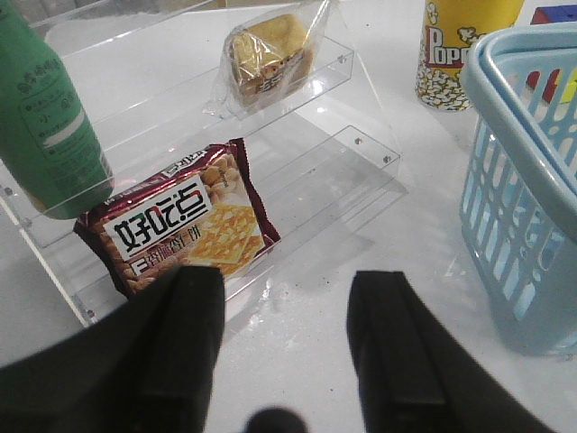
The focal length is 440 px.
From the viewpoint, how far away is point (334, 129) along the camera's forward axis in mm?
571

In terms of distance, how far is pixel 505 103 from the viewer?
0.959 ft

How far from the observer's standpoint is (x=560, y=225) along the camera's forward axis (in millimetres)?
240

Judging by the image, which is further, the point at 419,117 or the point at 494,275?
the point at 419,117

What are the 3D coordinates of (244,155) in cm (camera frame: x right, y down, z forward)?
(-3.8, -3.5, 37.7)

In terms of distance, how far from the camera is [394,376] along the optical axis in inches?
2.97

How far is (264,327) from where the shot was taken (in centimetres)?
38.8

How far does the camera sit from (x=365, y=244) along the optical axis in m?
0.446

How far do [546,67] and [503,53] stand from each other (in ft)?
0.133

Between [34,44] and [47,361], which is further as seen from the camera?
[34,44]

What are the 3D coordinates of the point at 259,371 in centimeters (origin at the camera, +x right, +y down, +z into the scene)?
(-2.5, 14.3, 36.3)

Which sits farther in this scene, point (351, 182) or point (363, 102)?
point (363, 102)

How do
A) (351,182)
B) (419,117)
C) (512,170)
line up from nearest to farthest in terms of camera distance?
(512,170)
(351,182)
(419,117)

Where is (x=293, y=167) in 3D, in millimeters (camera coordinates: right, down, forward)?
(5, -35, 526)

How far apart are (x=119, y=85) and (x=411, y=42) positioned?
0.457 meters

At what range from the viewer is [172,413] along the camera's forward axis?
7.4 cm

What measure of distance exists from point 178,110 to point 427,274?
396mm

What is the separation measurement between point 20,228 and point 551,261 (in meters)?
0.365

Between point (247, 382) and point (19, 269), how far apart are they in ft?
0.859

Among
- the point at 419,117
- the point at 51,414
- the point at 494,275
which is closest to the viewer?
the point at 51,414

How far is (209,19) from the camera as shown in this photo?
0.797 meters

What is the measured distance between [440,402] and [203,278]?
62 millimetres

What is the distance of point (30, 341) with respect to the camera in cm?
39.1
